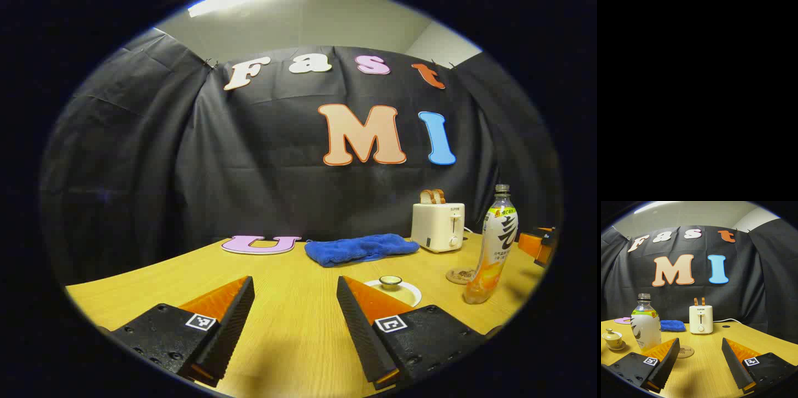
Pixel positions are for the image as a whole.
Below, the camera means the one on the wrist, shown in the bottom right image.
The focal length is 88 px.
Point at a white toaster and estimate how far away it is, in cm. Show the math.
Location: (701, 319)
Edges: (689, 319), (712, 319)
Apparent size = 712 - 689 = 23 px
Real size ≈ 13.1 cm
Distance from the camera = focal length * real size / apparent size = 88 * 13.1 / 23 = 50.1 cm
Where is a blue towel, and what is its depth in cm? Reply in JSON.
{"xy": [672, 325], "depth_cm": 52.3}
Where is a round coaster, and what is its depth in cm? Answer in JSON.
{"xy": [686, 351], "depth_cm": 26.5}
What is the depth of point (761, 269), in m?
0.725
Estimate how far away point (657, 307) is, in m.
0.742
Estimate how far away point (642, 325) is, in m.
0.117
